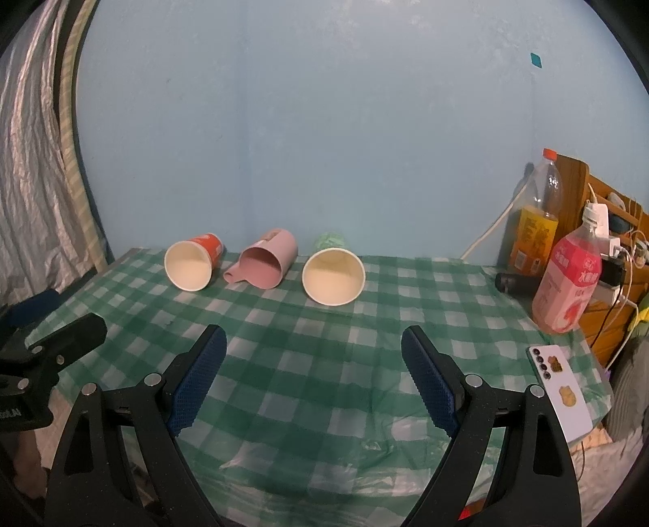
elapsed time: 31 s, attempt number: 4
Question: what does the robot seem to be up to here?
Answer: it looks like it's getting ready to pick up or sort some cups.

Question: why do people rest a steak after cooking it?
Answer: so it keeps its juices

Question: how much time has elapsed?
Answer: 31 seconds have elapsed.

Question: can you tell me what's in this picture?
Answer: black gripper arms reach over a table with a green and white checked cover, with some cups lying on their sides, two bottles and a white phone, in front of a light blue wall.

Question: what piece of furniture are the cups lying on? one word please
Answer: table

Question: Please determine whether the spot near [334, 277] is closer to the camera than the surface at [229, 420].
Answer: No

